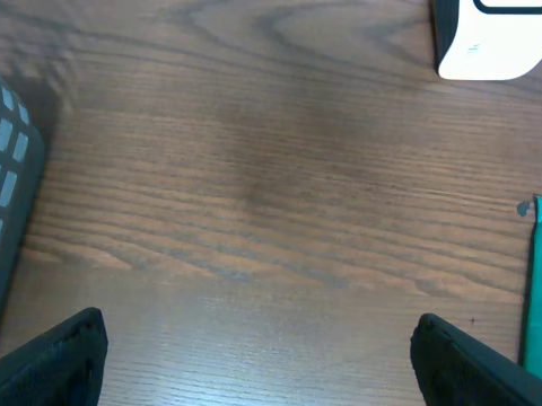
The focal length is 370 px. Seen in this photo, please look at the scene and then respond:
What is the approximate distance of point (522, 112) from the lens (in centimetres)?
35.2

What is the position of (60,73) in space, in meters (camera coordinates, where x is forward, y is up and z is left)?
(0.348, 0.125, 0.204)

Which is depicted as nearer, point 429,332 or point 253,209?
point 429,332

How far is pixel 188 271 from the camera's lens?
30.9 centimetres

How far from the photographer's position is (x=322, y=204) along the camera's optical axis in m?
0.326

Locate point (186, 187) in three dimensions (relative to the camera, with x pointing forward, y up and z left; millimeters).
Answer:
(326, 14, 75)

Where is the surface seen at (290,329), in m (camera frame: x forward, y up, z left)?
(0.301, -0.104, -0.016)

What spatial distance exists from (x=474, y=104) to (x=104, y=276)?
0.373m

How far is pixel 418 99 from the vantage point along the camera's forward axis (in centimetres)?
35.2

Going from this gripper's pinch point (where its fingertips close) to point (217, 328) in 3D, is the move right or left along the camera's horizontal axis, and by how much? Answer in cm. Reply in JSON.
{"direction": "left", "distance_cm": 4.1}

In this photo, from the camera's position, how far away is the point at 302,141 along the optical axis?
1.112ft

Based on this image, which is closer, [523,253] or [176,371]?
[176,371]

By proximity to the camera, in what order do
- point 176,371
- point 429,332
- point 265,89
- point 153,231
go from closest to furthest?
point 429,332 → point 176,371 → point 153,231 → point 265,89

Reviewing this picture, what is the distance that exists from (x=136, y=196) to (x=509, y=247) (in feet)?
1.086

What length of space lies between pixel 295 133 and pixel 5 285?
0.907 feet

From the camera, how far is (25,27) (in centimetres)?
35.8

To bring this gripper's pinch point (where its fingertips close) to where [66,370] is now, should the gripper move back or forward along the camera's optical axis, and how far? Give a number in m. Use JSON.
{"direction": "back", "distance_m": 0.019}

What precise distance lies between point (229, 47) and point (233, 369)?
29.4 centimetres

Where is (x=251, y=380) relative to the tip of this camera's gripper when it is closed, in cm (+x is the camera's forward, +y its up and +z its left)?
(19.6, -10.8, 1.3)

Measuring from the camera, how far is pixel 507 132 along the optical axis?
1.137 ft

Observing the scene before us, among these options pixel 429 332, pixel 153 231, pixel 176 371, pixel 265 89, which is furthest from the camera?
pixel 265 89

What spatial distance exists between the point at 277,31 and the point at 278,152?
12.9 centimetres

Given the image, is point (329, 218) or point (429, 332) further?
point (329, 218)

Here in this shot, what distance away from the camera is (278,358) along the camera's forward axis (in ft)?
0.970

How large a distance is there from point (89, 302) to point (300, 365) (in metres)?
0.182

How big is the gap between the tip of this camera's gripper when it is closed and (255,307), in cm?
21.6

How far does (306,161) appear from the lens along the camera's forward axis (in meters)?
0.334
